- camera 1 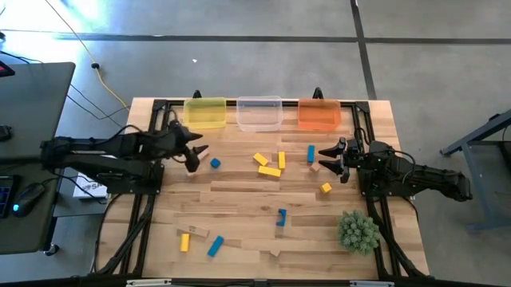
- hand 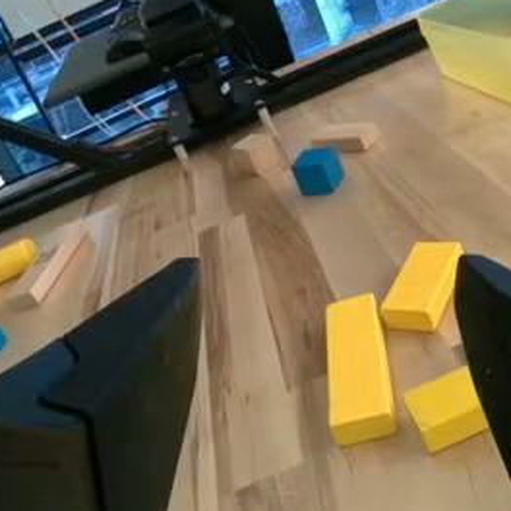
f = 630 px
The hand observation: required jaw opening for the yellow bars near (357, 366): 0.03 m
